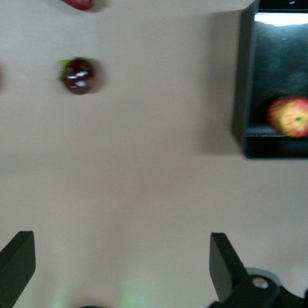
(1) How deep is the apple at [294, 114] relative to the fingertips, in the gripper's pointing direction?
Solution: Roughly 12.5in.
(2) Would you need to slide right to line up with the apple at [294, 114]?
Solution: Yes.
